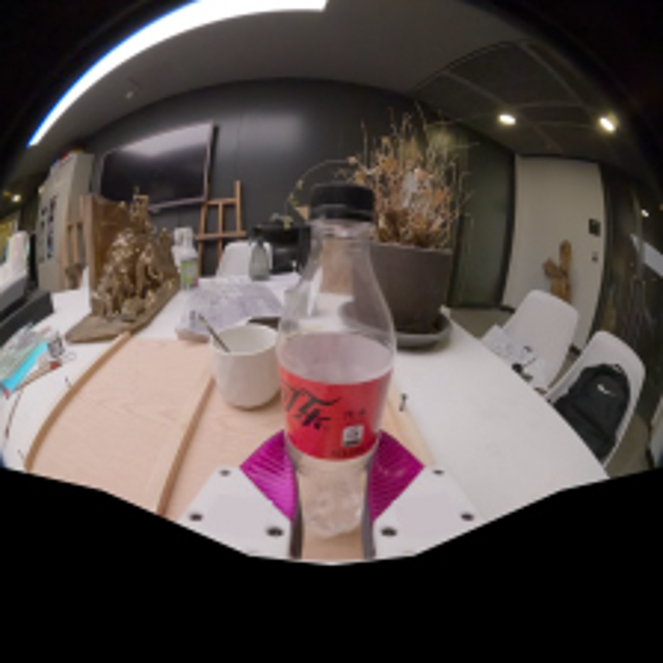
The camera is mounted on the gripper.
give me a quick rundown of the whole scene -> A fisheye view from a gripper shows a clear bottle with a red label and black cap on a white table, next to a white cup and some light wooden boards. Further back are a brown sculpture, a large pot of dried plants and a wall-mounted screen on a dark wall. White chairs stand on the right, one with a black backpack on it.
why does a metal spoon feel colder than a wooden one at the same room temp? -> Metal conducts heat away from your hand faster than wood does.
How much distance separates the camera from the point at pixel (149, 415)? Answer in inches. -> 10.4 inches
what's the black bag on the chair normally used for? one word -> Carrying
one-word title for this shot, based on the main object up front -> Bottle
